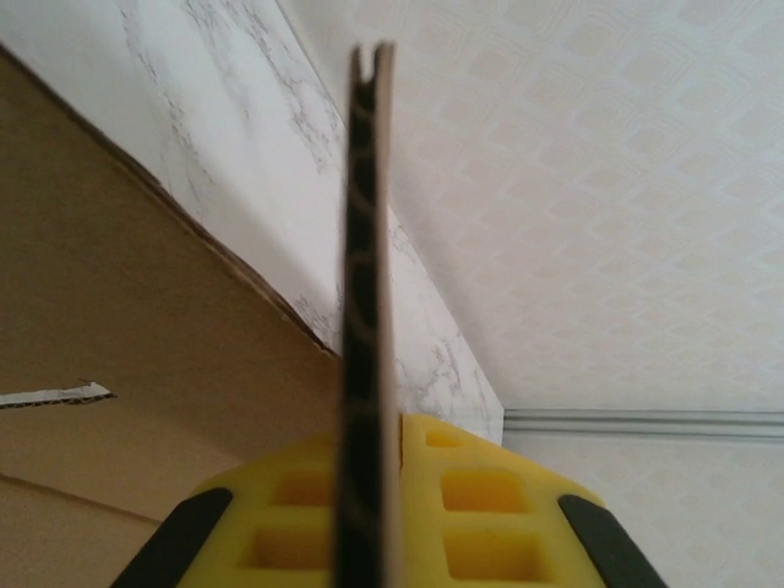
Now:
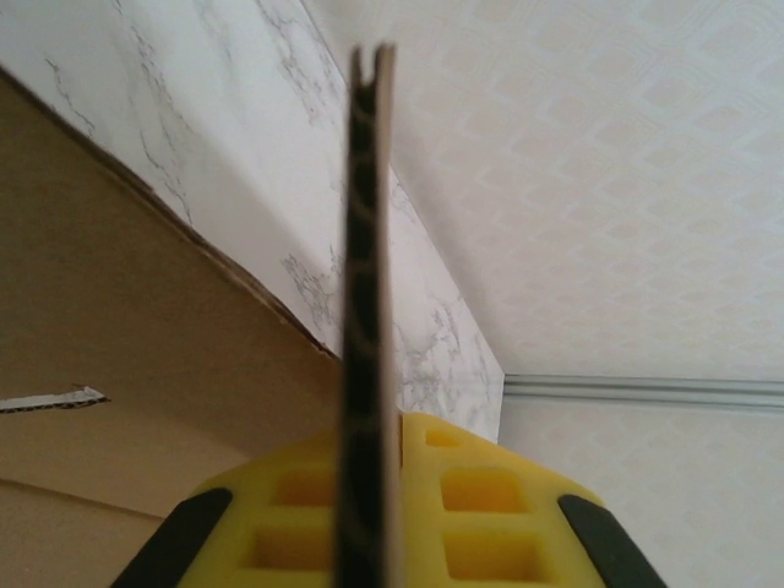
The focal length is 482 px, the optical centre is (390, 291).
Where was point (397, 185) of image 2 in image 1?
[398, 226]
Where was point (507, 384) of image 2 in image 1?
[507, 418]
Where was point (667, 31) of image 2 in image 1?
[645, 87]
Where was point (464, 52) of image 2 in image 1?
[460, 105]
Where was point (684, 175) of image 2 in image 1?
[669, 215]
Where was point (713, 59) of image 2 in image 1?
[688, 112]
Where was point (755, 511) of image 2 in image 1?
[760, 545]
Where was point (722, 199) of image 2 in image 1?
[705, 236]
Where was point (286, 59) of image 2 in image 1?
[296, 115]
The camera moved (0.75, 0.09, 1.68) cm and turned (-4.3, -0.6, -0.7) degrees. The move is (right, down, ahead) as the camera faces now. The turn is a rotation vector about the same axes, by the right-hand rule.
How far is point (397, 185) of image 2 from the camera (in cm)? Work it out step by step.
Same point in image 1: (398, 226)
Lens distortion: small
Without the rotation = (398, 226) rotated by (4.3, 0.6, 0.7) degrees = (404, 189)
Shift in x = 404 - 397 = 7 px, too small to triangulate
Depth ≈ 46.3 cm
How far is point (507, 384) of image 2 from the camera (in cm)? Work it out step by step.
Same point in image 1: (507, 418)
Lens distortion: small
Without the rotation = (507, 418) rotated by (4.3, 0.6, 0.7) degrees = (509, 382)
Shift in x = 509 - 507 = 2 px, too small to triangulate
Depth ≈ 84.5 cm
